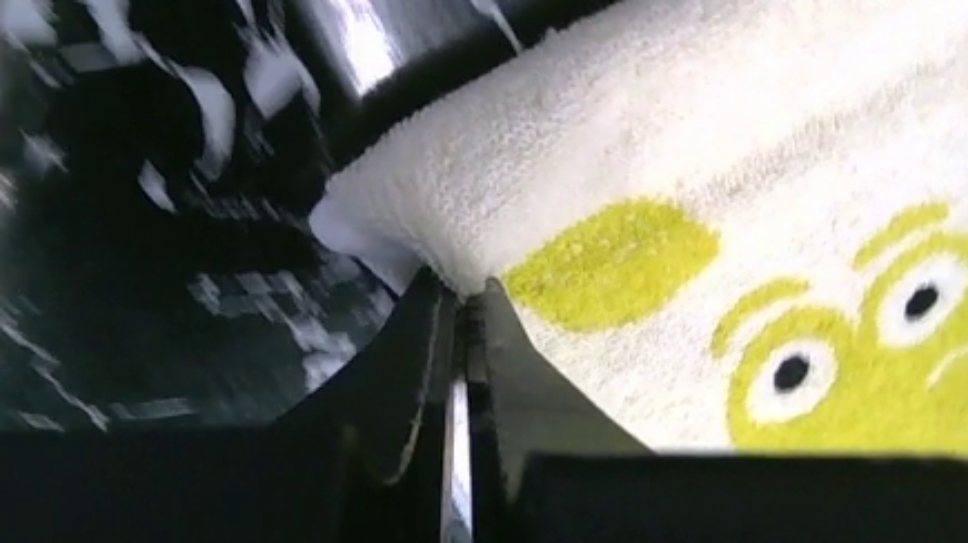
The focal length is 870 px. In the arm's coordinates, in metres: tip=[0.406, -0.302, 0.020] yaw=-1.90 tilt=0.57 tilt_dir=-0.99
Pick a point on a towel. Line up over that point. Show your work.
Towel: at (840, 194)
Spot straight below the gripper: (454, 280)
Offset right in the image ~ 0.078 m
Offset up in the image ~ 0.008 m
Image right, in the arm's axes = (cos(yaw), sin(yaw)) = (cos(-1.90), sin(-1.90)) = (-0.323, -0.946)
Image up, in the arm's axes = (-sin(yaw), cos(yaw)) = (0.946, -0.323)
Move = offset right * image right + offset up * image up = 0.078 * (-0.323, -0.946) + 0.008 * (0.946, -0.323) = (-0.018, -0.076) m
Goal = tip + move = (0.406, -0.302) + (-0.018, -0.076) = (0.388, -0.378) m
Length of the move = sqrt((-0.018)**2 + (-0.076)**2) = 0.078 m
Lined up before the move (within 0.02 m)? 0.078 >= 0.02, so no
